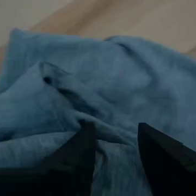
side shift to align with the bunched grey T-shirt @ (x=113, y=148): left 0.1 inches
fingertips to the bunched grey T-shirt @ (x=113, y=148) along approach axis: 0.3 inches
